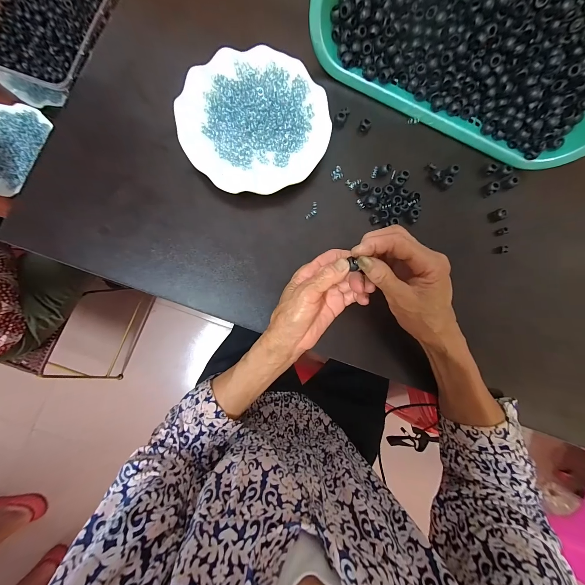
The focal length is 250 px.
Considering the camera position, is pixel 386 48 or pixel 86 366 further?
pixel 86 366

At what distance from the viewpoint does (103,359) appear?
37.01 inches

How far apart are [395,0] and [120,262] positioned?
0.463 metres

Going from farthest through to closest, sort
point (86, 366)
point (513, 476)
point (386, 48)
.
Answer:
point (86, 366), point (386, 48), point (513, 476)

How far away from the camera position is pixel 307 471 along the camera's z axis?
28.2 cm

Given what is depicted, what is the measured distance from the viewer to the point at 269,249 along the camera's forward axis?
12.63 inches

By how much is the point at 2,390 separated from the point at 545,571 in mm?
1352

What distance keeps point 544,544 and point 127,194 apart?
22.65 inches

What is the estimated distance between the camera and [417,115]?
340mm

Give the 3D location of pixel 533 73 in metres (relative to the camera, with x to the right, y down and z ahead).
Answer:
(0.291, -0.265, 0.298)

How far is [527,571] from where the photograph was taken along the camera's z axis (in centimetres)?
21.0

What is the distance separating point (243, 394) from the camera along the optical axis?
0.955 ft

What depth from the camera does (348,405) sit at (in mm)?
556

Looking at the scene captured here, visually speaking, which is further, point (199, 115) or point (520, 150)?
point (520, 150)

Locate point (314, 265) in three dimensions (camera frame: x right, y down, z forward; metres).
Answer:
(0.024, -0.030, 0.279)

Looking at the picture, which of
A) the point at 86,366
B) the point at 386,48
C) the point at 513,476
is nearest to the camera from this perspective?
the point at 513,476

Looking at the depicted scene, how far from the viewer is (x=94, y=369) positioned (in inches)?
35.77

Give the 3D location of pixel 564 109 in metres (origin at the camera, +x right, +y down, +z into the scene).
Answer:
(0.342, -0.230, 0.310)

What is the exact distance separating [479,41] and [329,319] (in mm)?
380

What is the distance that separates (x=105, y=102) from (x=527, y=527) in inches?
26.78

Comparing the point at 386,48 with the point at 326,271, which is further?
the point at 386,48

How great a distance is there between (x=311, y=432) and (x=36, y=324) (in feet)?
2.176

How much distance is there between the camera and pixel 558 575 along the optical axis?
21.0cm
